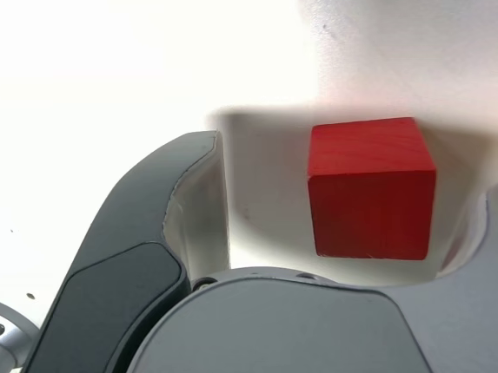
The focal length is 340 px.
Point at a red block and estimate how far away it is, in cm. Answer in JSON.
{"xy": [371, 167], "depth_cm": 11.3}
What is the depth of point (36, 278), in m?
0.289
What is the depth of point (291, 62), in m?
0.137
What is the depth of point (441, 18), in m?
0.116
